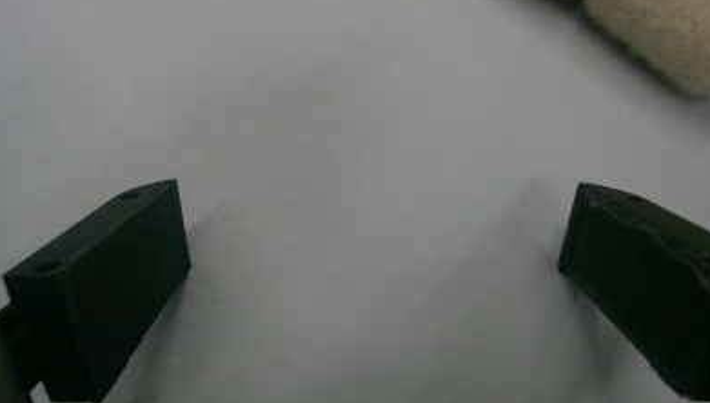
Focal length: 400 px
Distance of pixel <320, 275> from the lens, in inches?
The depth is 3.8 inches.
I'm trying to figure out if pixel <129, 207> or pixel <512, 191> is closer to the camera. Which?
That's pixel <129, 207>.
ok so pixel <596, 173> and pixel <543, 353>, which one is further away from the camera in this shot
That would be pixel <596, 173>.
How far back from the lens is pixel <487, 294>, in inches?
The depth is 3.8 inches.
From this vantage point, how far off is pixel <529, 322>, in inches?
Around 3.7 inches.
